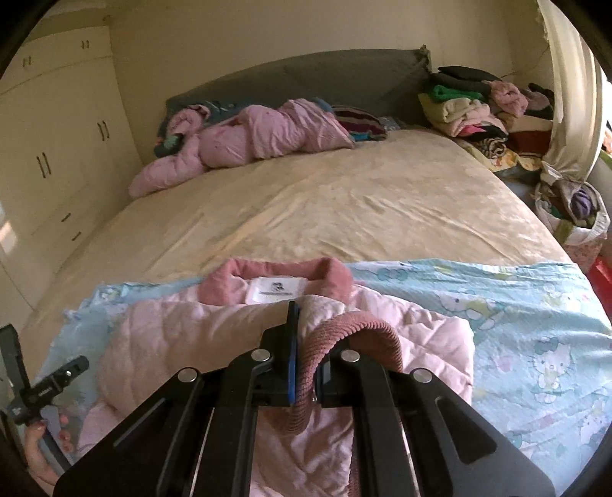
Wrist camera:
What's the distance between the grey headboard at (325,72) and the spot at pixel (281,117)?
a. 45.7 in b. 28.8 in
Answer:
b
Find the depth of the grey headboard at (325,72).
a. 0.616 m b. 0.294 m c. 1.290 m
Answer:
c
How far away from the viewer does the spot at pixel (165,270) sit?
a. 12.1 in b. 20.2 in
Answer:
b
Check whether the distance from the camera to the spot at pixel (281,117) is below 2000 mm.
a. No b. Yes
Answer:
b
